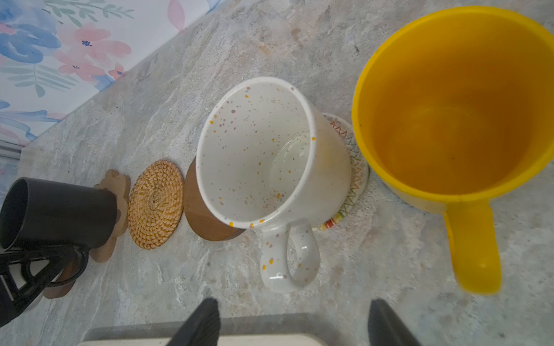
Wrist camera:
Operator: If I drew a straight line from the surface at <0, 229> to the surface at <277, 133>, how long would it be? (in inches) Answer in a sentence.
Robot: From the surface at <0, 229> to the surface at <277, 133> it is 14.5 in.
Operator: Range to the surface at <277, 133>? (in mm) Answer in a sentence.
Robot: The distance between the lens and the surface at <277, 133> is 236 mm.
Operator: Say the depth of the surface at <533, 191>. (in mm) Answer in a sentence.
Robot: Measured from the camera, the surface at <533, 191> is 163 mm away.
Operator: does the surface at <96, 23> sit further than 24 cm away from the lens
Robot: Yes
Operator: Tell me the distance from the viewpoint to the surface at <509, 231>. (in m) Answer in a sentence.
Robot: Seen from the camera, the surface at <509, 231> lies at a depth of 0.166 m.
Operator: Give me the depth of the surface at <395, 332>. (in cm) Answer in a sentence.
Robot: From the viewpoint of this photo, the surface at <395, 332> is 7.3 cm away.
